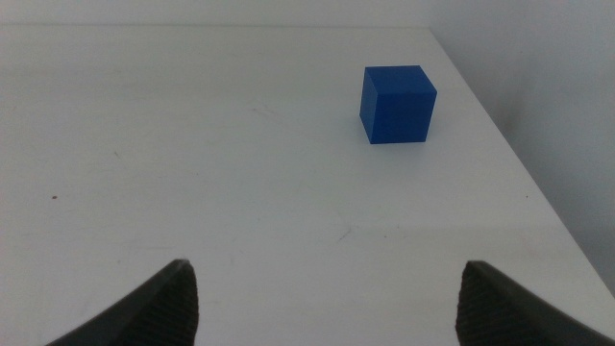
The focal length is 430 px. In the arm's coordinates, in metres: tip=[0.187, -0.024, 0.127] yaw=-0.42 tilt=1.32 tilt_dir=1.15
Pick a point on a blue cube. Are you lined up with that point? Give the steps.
Blue cube: at (396, 103)
Going straight down, the gripper lands: below the image
Error right in the image ≈ 0.068 m
Error up in the image ≈ 0.249 m
Image right, in the arm's axes = (cos(yaw), sin(yaw)) = (cos(-0.42), sin(-0.42)) = (0.913, -0.408)
Image up, in the arm's axes = (-sin(yaw), cos(yaw)) = (0.408, 0.913)
Move = error right * image right + error up * image up = 0.068 * (0.913, -0.408) + 0.249 * (0.408, 0.913) = (0.164, 0.200) m
Target = tip + move = (0.187, -0.024) + (0.164, 0.200) = (0.351, 0.176) m
Distance to move = sqrt(0.164^2 + 0.200^2) = 0.259 m
Lined up (within 0.02 m)? 0.259 >= 0.02, so no
